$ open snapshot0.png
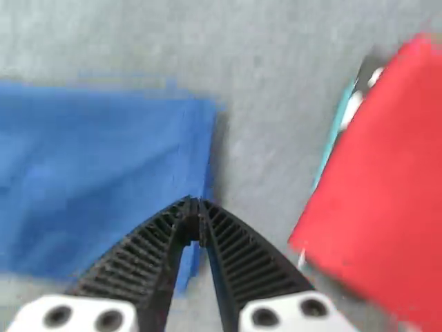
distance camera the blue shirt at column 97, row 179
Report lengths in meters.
0.245 meters

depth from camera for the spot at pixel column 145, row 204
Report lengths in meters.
0.246 meters

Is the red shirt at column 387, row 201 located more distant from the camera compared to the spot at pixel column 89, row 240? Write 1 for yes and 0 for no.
0

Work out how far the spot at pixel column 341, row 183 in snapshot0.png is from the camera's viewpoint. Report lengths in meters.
0.176 meters

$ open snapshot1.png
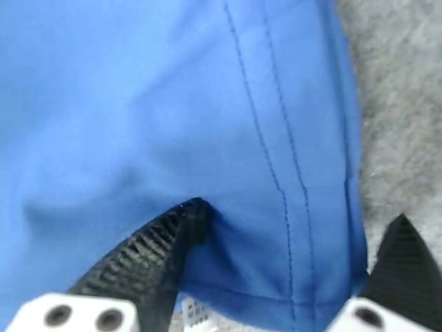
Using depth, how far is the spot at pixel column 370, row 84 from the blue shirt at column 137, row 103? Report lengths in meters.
0.073 meters

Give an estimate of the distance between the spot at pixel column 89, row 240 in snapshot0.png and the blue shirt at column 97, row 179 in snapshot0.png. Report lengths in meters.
0.051 meters

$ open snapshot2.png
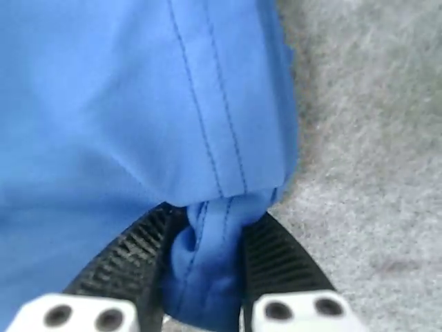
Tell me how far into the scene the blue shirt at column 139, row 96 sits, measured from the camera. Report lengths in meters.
0.101 meters

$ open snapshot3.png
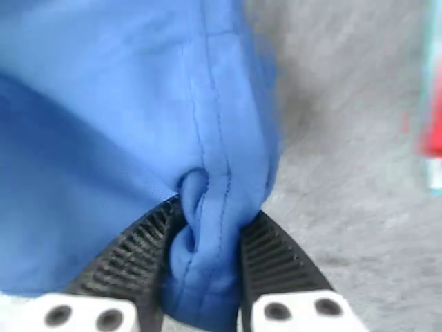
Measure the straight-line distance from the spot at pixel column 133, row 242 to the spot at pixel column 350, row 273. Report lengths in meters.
0.147 meters

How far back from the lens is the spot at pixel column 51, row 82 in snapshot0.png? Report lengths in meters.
0.238 meters

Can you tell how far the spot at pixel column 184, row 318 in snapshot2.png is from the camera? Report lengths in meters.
0.097 meters

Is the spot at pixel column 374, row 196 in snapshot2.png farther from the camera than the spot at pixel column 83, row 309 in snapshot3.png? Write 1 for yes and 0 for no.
1

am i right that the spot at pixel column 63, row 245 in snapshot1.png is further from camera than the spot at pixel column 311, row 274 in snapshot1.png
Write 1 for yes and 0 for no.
1

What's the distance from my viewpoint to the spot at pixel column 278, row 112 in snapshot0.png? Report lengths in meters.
0.230 meters

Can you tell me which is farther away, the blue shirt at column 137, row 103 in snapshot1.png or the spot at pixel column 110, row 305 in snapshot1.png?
The blue shirt at column 137, row 103 in snapshot1.png

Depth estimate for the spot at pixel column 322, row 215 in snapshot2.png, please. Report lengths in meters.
0.114 meters

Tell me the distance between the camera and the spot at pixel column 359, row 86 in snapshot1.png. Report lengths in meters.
0.092 meters

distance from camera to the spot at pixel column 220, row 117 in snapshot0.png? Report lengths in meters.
0.233 meters

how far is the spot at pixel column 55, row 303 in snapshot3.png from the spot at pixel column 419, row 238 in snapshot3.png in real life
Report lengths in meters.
0.184 meters

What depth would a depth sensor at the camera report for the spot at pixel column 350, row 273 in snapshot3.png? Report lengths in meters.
0.192 meters

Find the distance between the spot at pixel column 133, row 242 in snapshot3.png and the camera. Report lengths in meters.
0.101 meters

